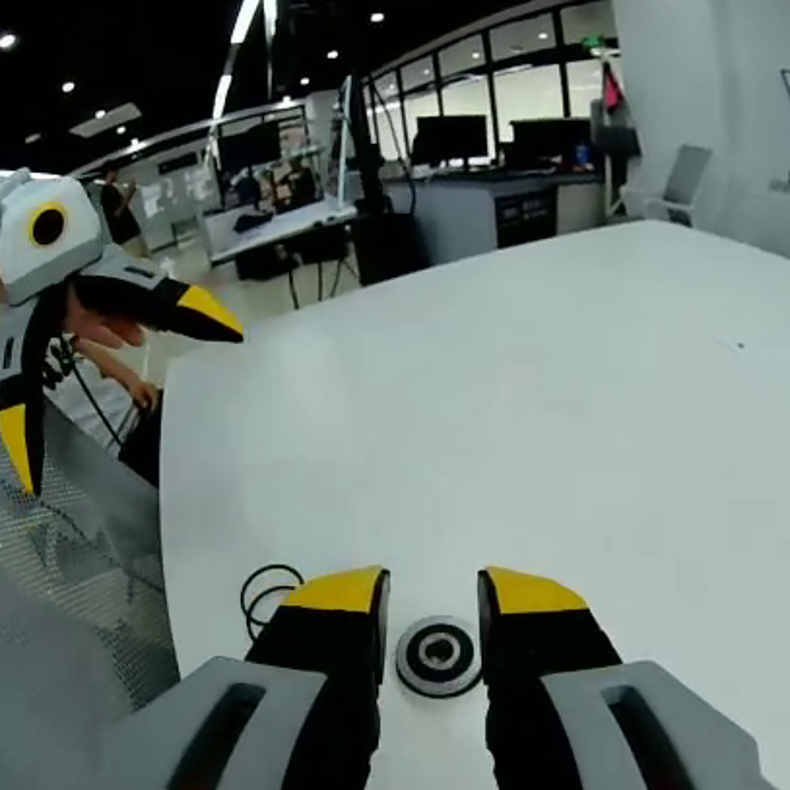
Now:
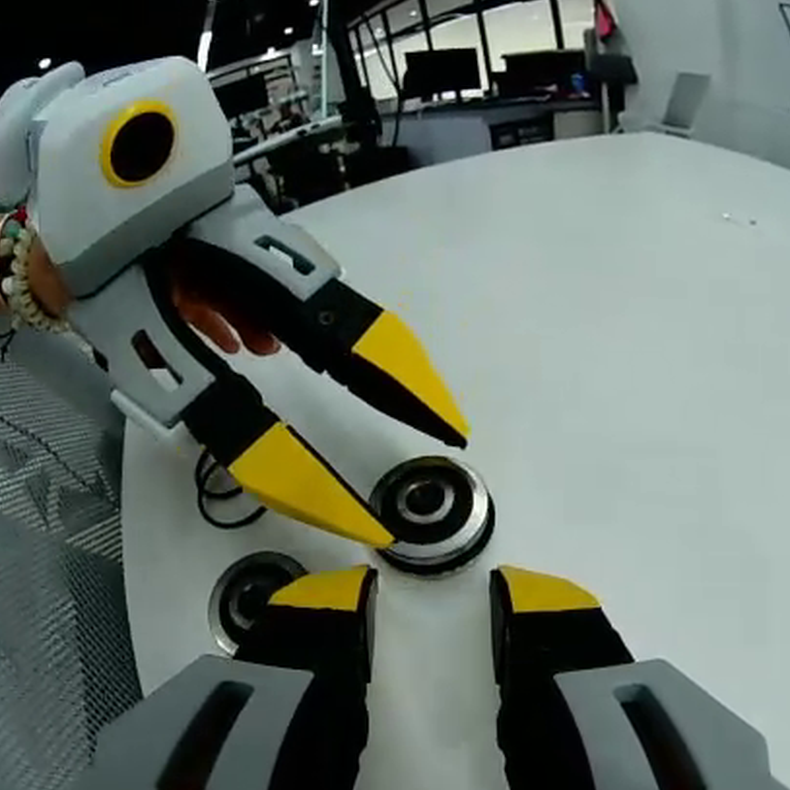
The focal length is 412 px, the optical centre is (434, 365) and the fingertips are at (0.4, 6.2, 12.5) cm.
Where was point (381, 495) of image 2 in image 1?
[406, 643]
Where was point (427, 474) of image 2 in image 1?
[442, 632]
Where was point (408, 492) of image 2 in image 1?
[427, 644]
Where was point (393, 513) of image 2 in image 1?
[415, 659]
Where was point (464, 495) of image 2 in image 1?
[467, 650]
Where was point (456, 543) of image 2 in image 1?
[460, 681]
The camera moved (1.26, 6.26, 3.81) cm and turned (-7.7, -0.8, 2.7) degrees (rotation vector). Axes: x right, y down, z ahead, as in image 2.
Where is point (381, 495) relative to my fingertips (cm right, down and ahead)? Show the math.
Match in image 1: (406, 643)
Lens distortion: too large to triangulate
Depth by eye ~ 13.7 cm
Right of the camera ~ -1.8 cm
Down from the camera ~ 4.5 cm
Offset = (right, down, depth) - fingertips = (-1.8, 4.5, 13.7) - (0.4, 6.2, 12.5) = (-2.2, -1.7, 1.2) cm
Would the fingertips close on that exact spot? maybe
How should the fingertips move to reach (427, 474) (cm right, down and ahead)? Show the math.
Match in image 1: (442, 632)
Lens distortion: too large to triangulate
Depth by eye ~ 14.1 cm
Right of the camera = (x - centre x) * depth / focal length = (427 - 434) * 14.1 / 412 = -0.2 cm
Down from the camera = (y - centre y) * depth / focal length = (474 - 365) * 14.1 / 412 = 3.7 cm
Offset = (right, down, depth) - fingertips = (-0.2, 3.7, 14.1) - (0.4, 6.2, 12.5) = (-0.6, -2.5, 1.6) cm
Would the fingertips close on that exact spot? no
